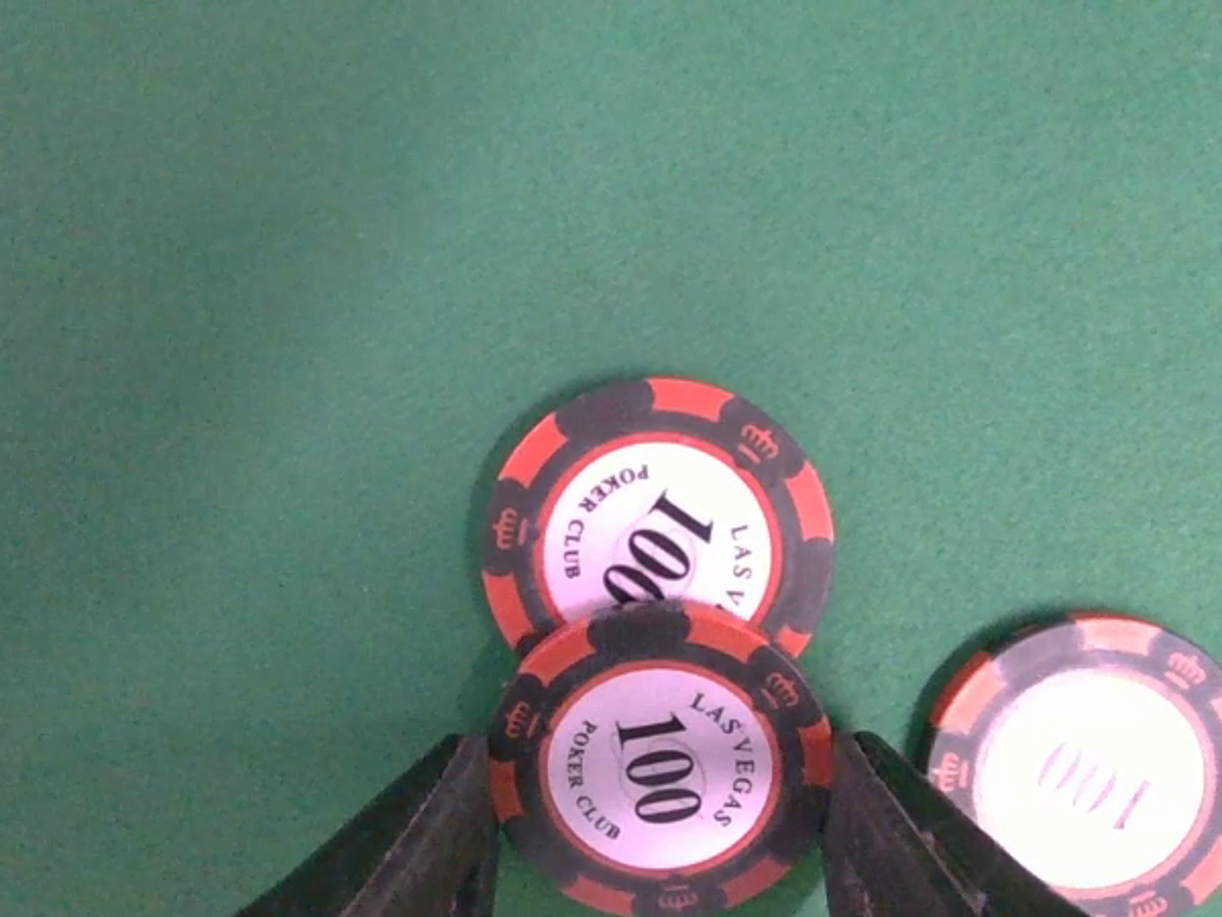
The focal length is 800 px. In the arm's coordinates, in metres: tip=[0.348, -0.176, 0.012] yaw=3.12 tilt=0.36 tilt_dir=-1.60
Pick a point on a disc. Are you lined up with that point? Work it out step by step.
Disc: pixel (662, 742)
Going straight down, the gripper lands at: (656, 783)
Gap right in the picture ≈ 0.001 m
Gap up in the picture ≈ 0.008 m
Picture right, in the arm's axes = (cos(yaw), sin(yaw)) = (cos(3.12), sin(3.12)) = (-1.000, 0.022)
Picture up, in the arm's axes = (-sin(yaw), cos(yaw)) = (-0.022, -1.000)
Move = gap right × picture right + gap up × picture up = 0.001 × (-1.000, 0.022) + 0.008 × (-0.022, -1.000) = (-0.001, -0.008) m
Goal = tip + move = (0.348, -0.176) + (-0.001, -0.008) = (0.347, -0.184) m
Distance to move = √((-0.001)² + (-0.008)²) = 0.008 m
Lined up (within 0.02 m)? 0.008 < 0.02, so yes
